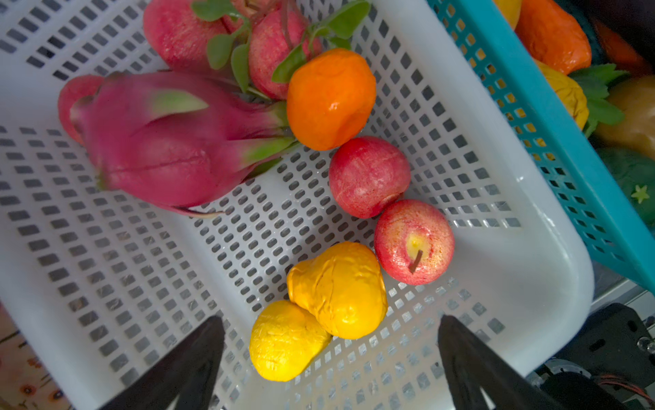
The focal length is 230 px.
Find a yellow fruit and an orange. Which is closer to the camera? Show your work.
Yellow fruit: pixel (335, 284), depth: about 15.2 cm
Orange: pixel (331, 97), depth: about 13.0 cm
Comparison: 13.0 < 15.2
Answer: orange
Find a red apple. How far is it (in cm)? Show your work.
Position in the image: (415, 240)
Edges: (395, 278), (431, 206)
Apparent span = sqrt((431 - 395)^2 + (278 - 206)^2) = 80 px
Real span: about 5.6 cm
Distance = focal length * real span / apparent span = 230 * 5.6 / 80 = 16.1 cm
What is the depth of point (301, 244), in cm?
21.9
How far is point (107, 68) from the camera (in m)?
0.19
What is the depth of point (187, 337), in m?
0.08
